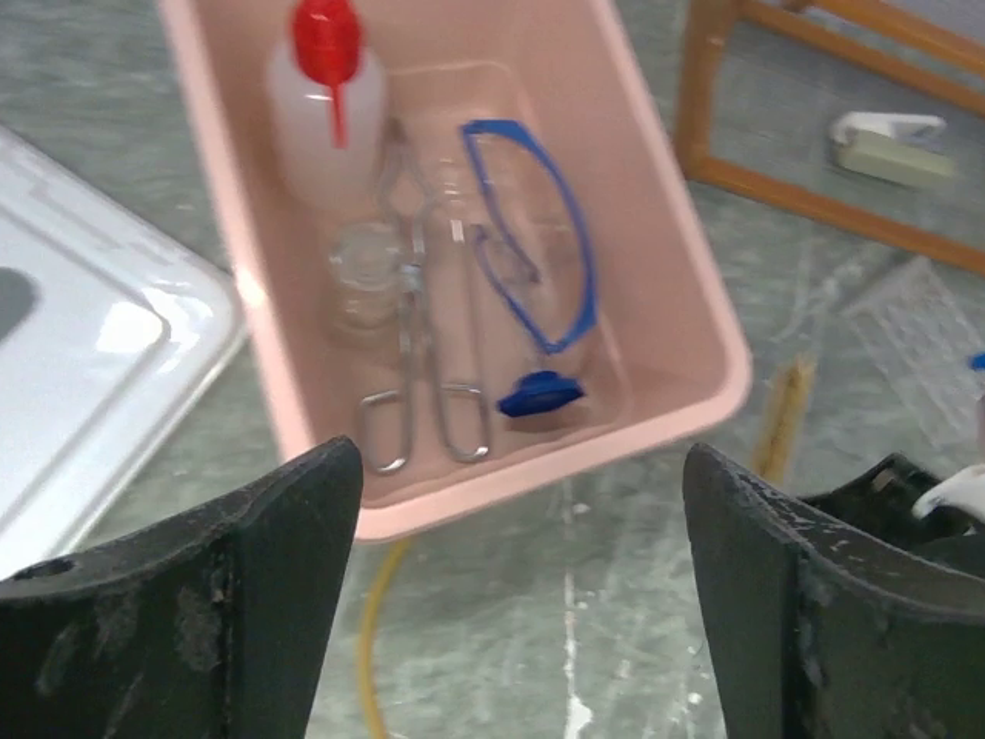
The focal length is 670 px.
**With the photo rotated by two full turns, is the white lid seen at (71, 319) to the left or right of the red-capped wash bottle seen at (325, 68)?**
left

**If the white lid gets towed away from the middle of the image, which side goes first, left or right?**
left

